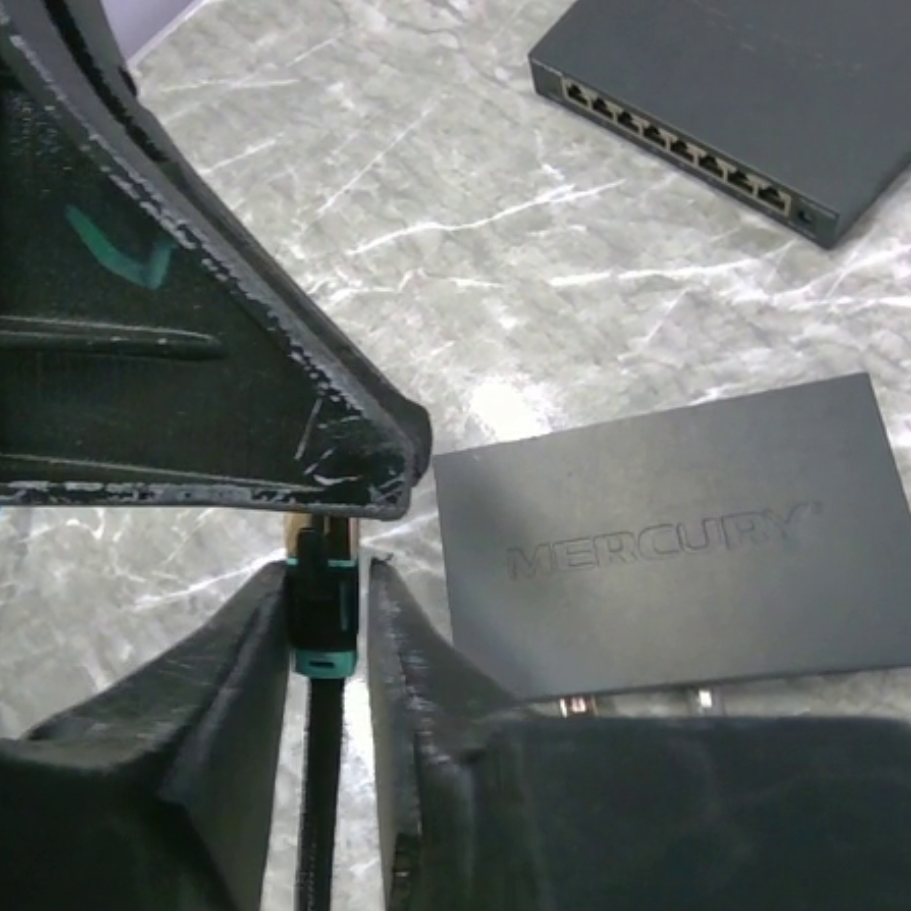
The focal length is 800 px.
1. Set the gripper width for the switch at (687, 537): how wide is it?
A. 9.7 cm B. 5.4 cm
A.
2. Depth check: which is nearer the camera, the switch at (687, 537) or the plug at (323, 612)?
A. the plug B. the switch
A.
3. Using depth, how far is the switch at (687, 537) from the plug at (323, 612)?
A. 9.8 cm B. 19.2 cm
B.
